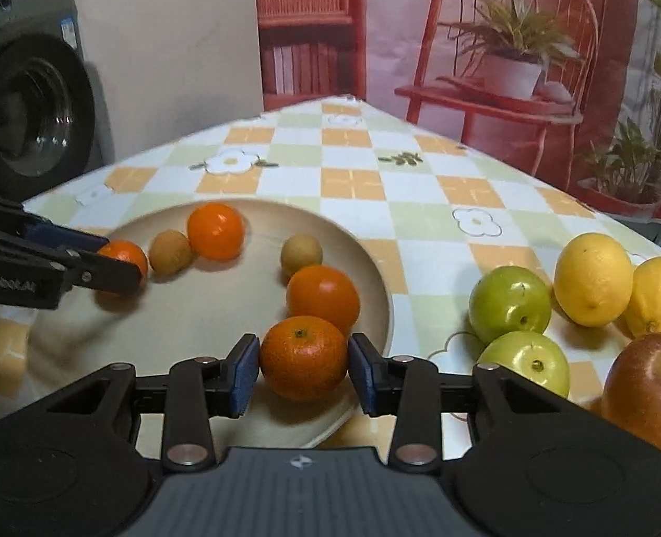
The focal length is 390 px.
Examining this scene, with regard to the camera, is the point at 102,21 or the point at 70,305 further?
the point at 102,21

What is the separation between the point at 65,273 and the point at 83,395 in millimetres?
91

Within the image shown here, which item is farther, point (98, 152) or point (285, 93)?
point (98, 152)

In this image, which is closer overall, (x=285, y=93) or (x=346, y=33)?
(x=346, y=33)

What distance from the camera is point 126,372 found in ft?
0.27

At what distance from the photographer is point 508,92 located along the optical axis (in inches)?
28.19

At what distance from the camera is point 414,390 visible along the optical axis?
83 millimetres

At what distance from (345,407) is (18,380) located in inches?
7.42

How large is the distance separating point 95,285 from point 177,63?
41.79 inches

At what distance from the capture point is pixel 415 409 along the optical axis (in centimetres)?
7.5

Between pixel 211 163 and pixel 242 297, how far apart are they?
20.3 cm

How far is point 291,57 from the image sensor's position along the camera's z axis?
2.269 ft

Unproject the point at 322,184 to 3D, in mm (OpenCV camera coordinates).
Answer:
(-7, -75, 341)

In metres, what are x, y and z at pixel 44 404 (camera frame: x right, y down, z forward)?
(-0.057, 0.029, 0.060)

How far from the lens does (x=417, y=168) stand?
37.2 centimetres

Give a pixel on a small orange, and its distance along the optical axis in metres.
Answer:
(304, 358), 0.136 metres

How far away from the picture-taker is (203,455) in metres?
0.06

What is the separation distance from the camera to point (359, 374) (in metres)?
0.12
